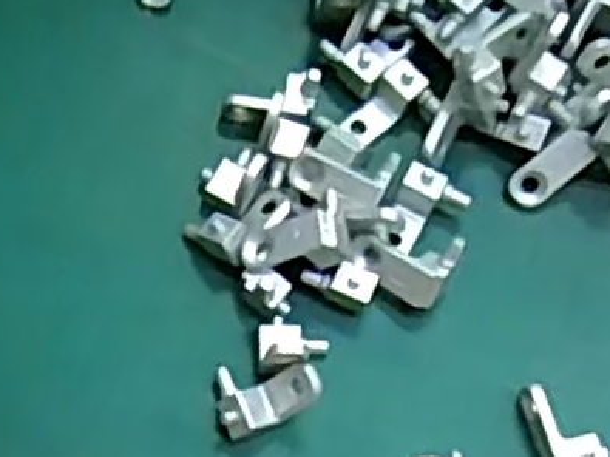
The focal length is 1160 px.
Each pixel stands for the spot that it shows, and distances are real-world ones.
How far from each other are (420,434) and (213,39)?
0.375 feet

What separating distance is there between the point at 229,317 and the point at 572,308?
0.083 metres

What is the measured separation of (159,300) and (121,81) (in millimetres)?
60

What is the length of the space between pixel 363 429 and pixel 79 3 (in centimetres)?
13.2

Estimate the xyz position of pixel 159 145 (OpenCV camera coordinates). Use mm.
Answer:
(-37, -21, 295)

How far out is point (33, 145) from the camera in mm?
288

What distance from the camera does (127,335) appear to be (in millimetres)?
275

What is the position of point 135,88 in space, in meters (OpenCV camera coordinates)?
(-0.044, -0.036, 0.299)

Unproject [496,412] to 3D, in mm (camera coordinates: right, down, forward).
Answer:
(45, 44, 281)

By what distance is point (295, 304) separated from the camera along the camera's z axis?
280mm

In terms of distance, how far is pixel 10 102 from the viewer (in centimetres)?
29.0

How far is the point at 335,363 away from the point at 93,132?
8.4cm

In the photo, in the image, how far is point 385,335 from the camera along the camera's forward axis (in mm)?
285

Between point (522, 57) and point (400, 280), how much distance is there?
0.203 ft

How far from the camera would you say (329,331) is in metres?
0.282

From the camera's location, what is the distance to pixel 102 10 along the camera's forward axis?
30.4 centimetres

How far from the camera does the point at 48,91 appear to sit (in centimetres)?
29.4

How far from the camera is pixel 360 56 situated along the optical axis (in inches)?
11.71
